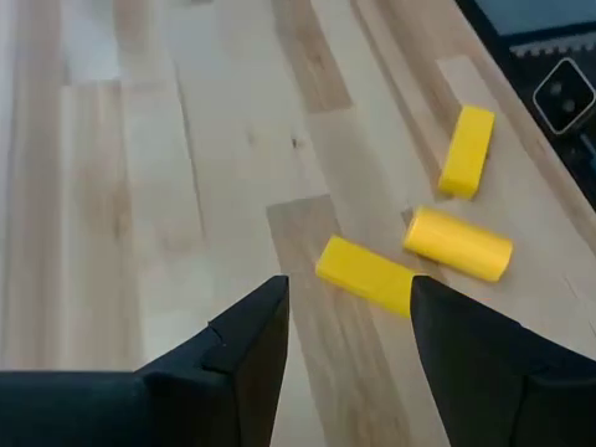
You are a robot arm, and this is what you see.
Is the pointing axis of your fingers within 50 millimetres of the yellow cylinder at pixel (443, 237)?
nope

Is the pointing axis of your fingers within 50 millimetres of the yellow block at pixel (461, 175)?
nope

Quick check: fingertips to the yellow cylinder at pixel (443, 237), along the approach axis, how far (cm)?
13.0 centimetres ahead.

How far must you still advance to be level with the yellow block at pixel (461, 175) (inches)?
It's 7.0 inches.

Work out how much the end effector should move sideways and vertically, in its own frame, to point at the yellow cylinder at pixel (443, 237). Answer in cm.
Shift 6.8 centimetres right and 3.3 centimetres down.

